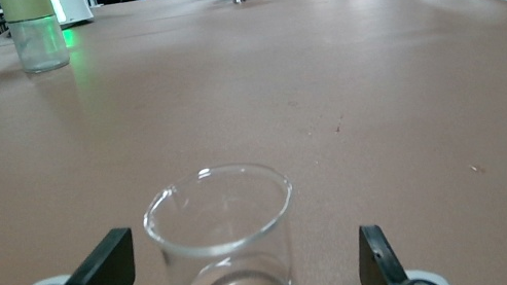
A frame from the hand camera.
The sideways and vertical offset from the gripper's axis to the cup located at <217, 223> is 2.0 centimeters to the left and 2.2 centimeters down.
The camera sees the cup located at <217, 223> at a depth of 22.0 centimeters.
